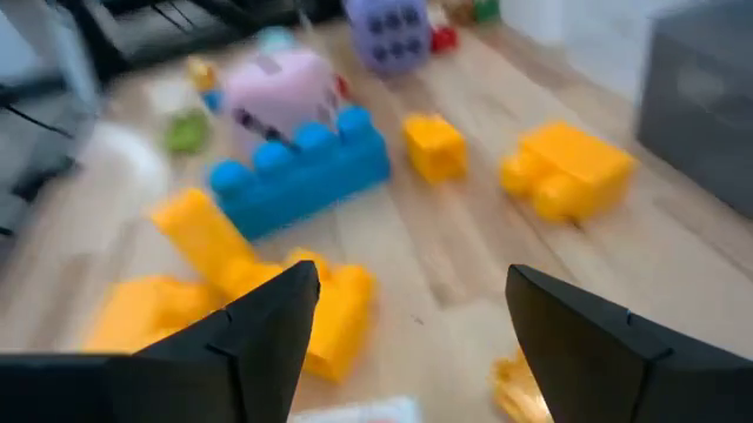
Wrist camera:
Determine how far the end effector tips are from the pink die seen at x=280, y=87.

About 23.4cm.

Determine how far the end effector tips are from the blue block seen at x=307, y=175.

About 17.8cm.

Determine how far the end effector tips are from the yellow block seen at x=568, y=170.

About 17.1cm.

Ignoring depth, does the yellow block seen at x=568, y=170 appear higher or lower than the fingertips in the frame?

Higher.

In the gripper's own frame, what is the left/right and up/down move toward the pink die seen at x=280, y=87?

8.5cm to the left; 4.3cm up.

